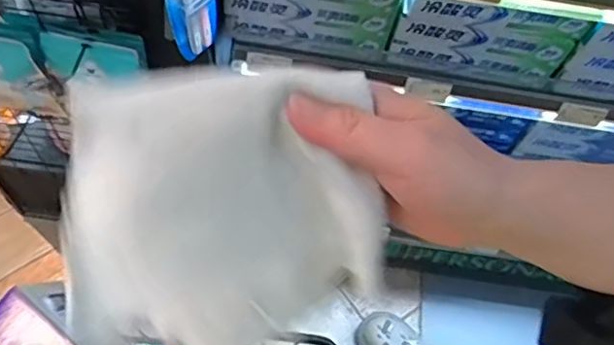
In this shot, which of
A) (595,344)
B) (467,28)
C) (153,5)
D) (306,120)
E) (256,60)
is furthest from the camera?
(256,60)

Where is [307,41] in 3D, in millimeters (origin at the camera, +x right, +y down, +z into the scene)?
(1, -190, 877)

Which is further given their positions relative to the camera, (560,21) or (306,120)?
(560,21)

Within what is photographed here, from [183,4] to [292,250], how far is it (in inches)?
18.82

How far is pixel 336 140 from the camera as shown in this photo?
26.2cm

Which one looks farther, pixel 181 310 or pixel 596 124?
pixel 596 124

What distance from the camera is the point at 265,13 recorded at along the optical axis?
83.1cm

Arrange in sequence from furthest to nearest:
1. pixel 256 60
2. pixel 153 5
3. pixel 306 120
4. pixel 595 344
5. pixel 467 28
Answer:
1. pixel 256 60
2. pixel 467 28
3. pixel 153 5
4. pixel 595 344
5. pixel 306 120

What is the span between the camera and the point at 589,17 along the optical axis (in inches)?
29.91

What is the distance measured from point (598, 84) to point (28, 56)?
806 millimetres

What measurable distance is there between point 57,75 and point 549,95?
718mm

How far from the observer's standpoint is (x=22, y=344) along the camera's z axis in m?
0.304

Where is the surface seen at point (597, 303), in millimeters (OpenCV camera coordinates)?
(158, 71, 336)

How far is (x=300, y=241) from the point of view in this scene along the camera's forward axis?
0.306m

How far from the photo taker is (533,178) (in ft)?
0.954

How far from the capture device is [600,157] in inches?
43.25

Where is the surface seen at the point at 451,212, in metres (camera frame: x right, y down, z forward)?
(0.065, 0.018, 0.276)

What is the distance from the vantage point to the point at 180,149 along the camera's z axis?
26.8 cm

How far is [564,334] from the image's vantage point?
34.2cm

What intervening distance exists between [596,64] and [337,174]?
0.714 metres

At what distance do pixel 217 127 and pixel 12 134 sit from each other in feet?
3.452

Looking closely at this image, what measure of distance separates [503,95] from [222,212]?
0.742m

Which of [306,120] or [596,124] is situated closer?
[306,120]
